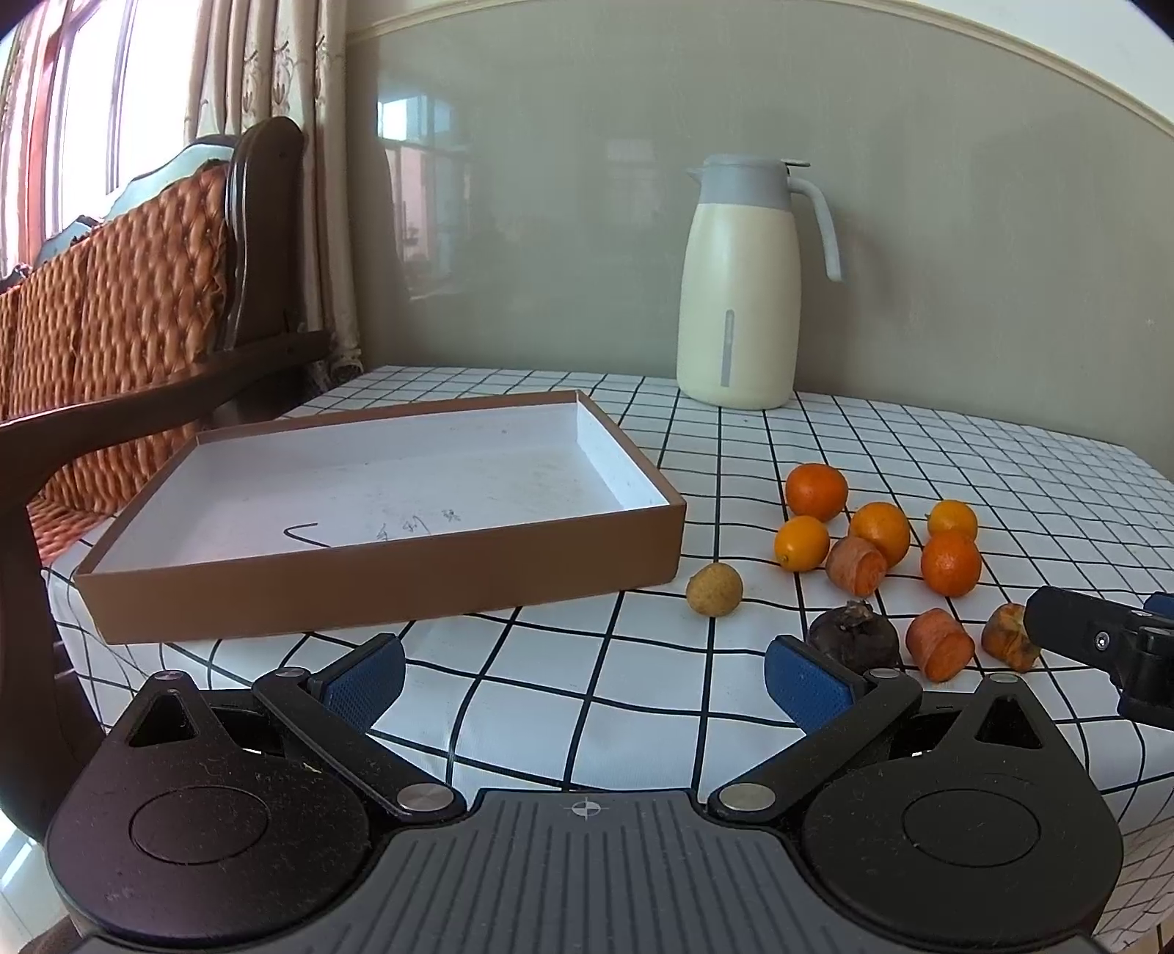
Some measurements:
Cutting a taut straight cable from the camera to each object, which object, the small yellow-brown fruit @ [715, 588] or the cream thermos jug, gets the longer cable?
(A) the small yellow-brown fruit
(B) the cream thermos jug
Answer:
B
If a depth map placed the small yellow-brown fruit @ [715, 588] at the distance where the cream thermos jug really is, would the mapped distance for the small yellow-brown fruit @ [715, 588] be too low or too high?
(A) too high
(B) too low
Answer:
A
